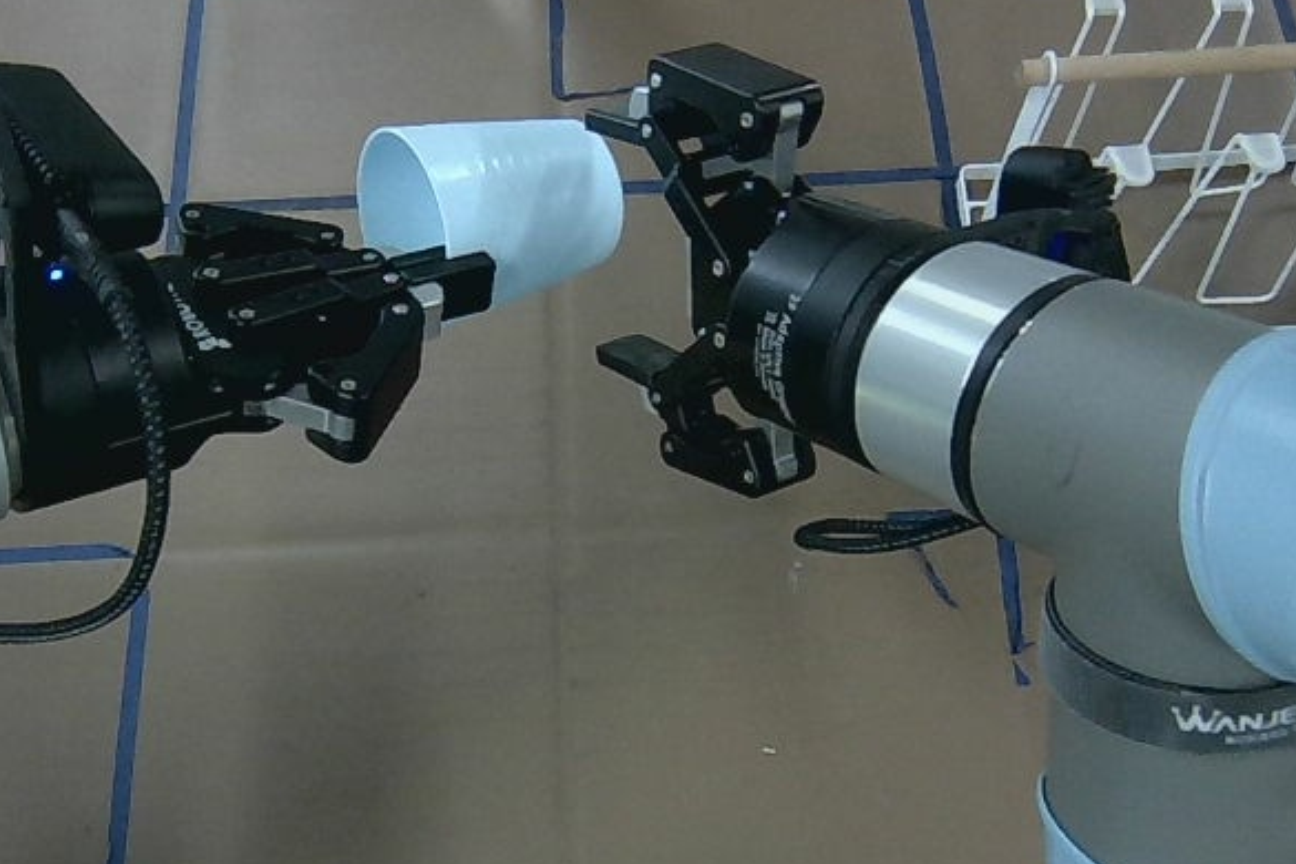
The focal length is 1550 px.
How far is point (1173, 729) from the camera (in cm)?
39.3
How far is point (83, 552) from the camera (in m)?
0.896
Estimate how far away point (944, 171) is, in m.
0.967
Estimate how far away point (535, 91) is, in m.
1.016
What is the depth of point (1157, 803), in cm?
40.8
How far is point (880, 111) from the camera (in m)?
0.991
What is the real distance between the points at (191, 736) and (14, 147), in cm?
48.1
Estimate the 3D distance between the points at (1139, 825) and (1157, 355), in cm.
12.8
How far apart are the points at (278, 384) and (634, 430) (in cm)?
44.3
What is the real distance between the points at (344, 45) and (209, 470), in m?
0.327
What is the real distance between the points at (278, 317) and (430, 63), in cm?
59.2
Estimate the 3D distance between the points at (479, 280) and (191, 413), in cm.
12.4
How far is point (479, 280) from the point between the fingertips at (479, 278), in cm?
1.5
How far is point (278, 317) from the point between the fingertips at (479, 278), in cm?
9.5
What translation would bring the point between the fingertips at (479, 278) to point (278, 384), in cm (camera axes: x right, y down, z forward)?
-6.1, 4.7, -7.7
